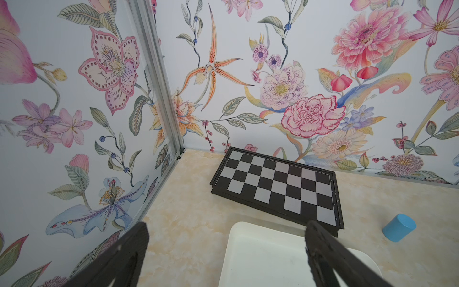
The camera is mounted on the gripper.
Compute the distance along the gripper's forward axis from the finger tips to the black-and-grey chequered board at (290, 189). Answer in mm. 251
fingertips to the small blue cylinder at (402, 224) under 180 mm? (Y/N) N
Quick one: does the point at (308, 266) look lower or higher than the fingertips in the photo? lower
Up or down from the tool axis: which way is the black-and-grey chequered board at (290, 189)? down
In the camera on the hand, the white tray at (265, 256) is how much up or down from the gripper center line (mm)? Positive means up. -262
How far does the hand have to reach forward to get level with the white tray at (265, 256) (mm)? 132
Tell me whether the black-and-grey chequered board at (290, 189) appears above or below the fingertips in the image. above
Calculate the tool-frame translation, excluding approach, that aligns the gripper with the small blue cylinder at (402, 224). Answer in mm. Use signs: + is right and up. 350, -198
